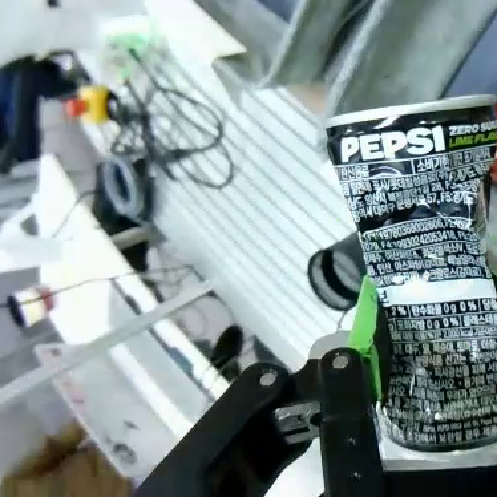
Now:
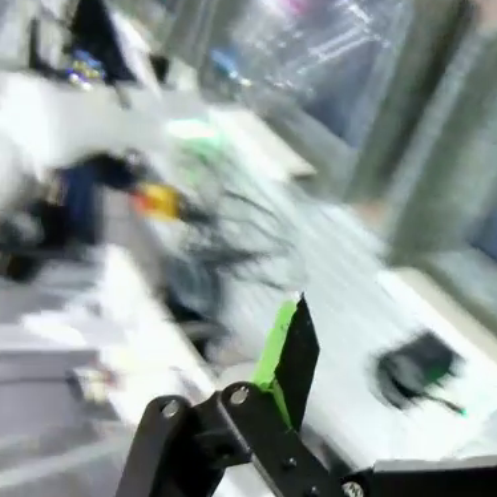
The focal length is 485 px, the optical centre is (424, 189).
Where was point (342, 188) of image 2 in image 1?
[277, 67]
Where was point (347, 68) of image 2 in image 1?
out of view
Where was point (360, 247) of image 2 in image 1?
[298, 134]
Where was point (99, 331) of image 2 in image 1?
[34, 248]
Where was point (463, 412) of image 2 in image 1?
hidden
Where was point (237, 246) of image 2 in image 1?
[170, 144]
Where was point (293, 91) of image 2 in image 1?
out of view
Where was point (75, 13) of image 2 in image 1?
out of view
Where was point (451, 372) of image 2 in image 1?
hidden
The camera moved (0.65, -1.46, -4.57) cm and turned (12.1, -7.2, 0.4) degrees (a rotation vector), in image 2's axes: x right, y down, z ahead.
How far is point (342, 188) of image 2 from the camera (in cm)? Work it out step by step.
In image 1: (277, 67)
Lens distortion: too large to triangulate
Estimated depth ≈ 41.5 cm
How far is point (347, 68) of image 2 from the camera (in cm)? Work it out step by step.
In image 1: out of view, so can't triangulate
Estimated depth ≈ 48.7 cm
